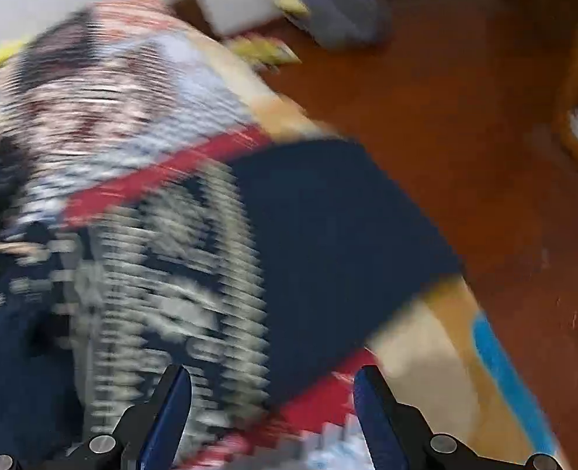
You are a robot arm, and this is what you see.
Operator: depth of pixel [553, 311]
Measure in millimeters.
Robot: 611
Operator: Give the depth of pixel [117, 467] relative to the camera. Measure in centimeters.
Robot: 5.9
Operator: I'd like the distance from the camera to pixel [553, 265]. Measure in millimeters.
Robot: 655
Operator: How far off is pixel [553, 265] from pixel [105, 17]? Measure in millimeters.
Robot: 1023
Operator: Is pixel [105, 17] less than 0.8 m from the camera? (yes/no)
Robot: yes
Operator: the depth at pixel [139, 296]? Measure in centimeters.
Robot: 18.5
